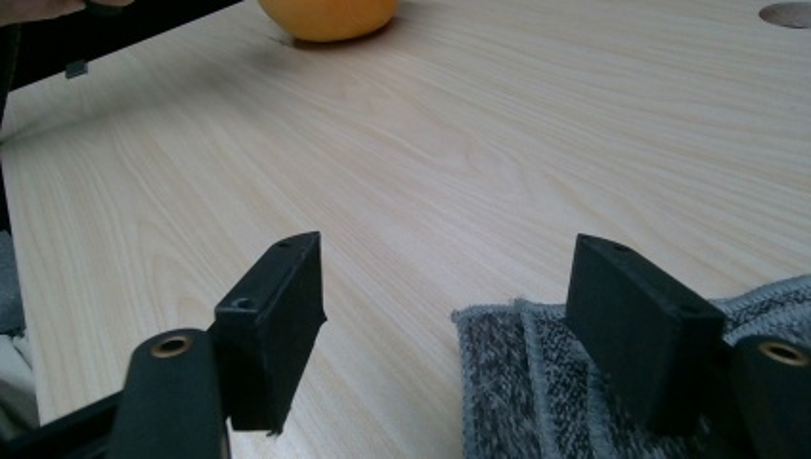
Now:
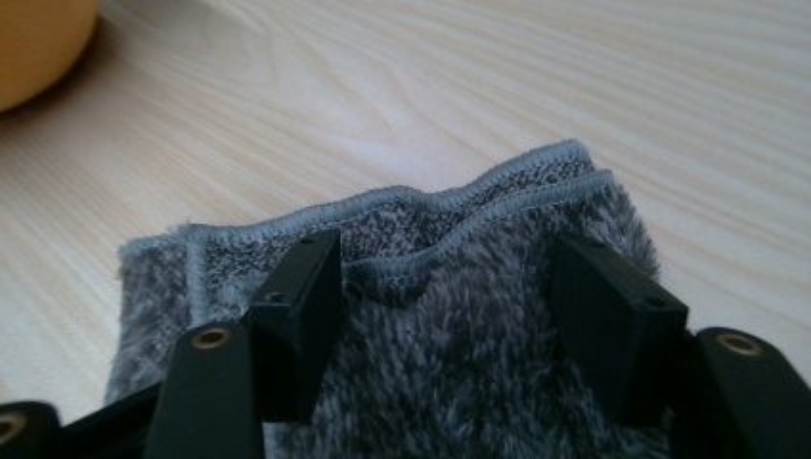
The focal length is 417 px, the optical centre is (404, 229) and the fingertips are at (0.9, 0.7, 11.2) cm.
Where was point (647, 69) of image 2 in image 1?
out of view
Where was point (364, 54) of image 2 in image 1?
[602, 188]
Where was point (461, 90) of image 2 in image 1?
[696, 224]
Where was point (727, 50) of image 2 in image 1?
out of view
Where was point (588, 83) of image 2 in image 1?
out of view
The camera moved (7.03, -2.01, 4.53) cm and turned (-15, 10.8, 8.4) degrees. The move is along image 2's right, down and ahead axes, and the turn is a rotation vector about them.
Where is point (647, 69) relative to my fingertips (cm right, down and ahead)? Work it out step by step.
Match in image 1: out of view, so can't triangulate
Estimated depth ≈ 15.2 cm
Right of the camera = (x - centre x) * depth / focal length = (647 - 404) * 15.2 / 417 = 8.9 cm
Down from the camera = (y - centre y) * depth / focal length = (69 - 229) * 15.2 / 417 = -5.8 cm
Offset = (right, down, depth) - fingertips = (8.9, -5.8, 15.2) - (0.9, 0.7, 11.2) = (8.0, -6.5, 4.0) cm
Would closing now pinch that exact spot? no
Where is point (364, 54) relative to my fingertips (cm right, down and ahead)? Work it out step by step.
Match in image 1: (602, 188)
Lens distortion: small
With the camera's turn undone = (602, 188) rotated by (15, -10.8, -8.4) degrees = (507, 55)
Shift in x = 507 - 364 = 143 px
Pixels from centre = 507 - 404 = 103 px
Depth = (focal length * move right - pixels from centre * move ahead) / shift = (417 * 7.03 - 103 * 4.53) / 143 = (2931.51 - 466.59) / 143 = 2464.92 / 143 = 17.2 cm
Right of the camera = (x - centre x) * depth / focal length = (364 - 404) * 17.2 / 417 = -1.6 cm
Down from the camera = (y - centre y) * depth / focal length = (54 - 229) * 17.2 / 417 = -7.2 cm
Offset = (right, down, depth) - fingertips = (-1.6, -7.2, 17.2) - (0.9, 0.7, 11.2) = (-2.5, -7.9, 6.0) cm
Would closing now pinch that exact spot? no
